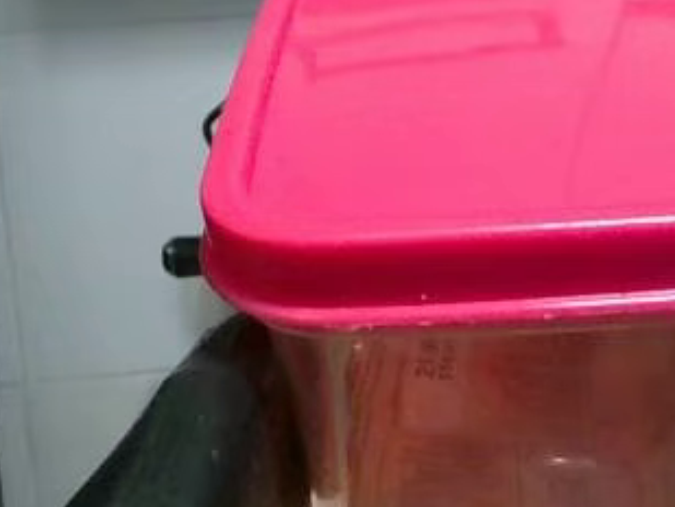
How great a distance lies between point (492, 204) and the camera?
7.0 centimetres

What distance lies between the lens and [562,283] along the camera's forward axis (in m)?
0.069

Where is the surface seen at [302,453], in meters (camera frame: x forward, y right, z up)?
(0.096, -0.003, -0.021)

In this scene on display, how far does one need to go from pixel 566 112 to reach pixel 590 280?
0.075ft

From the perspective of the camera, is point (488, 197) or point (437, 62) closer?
point (488, 197)

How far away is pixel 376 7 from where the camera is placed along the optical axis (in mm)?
118

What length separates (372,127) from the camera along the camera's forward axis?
3.41 inches

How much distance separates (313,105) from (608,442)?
1.81 inches

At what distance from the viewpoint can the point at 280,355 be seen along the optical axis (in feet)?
0.279

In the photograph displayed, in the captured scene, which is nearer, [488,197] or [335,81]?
[488,197]

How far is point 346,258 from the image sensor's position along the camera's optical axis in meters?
0.070

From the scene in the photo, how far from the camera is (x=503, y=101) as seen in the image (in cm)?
8.9

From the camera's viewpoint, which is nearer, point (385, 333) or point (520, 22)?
point (385, 333)

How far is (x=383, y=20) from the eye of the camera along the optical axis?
114mm

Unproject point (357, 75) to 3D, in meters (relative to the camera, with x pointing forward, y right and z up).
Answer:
(0.100, 0.002, 0.020)

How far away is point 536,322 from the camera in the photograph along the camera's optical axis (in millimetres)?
69

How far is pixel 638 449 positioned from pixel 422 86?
0.146ft

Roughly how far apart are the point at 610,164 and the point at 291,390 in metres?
0.037

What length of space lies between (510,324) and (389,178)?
1.7 cm

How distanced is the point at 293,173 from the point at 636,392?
0.125 ft

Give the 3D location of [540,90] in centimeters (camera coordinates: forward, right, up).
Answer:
(9.1, 2.1, 1.7)
